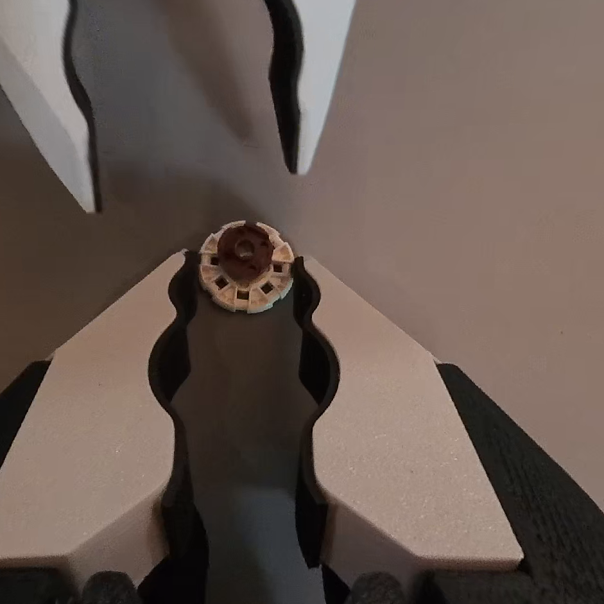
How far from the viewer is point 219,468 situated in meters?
0.137

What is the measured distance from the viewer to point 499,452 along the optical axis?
80mm

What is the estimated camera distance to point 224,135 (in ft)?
0.548

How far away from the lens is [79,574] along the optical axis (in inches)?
2.39

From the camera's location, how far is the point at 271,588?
0.426ft

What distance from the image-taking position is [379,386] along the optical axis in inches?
3.59

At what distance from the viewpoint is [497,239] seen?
169 mm

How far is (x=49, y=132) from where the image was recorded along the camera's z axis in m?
0.109
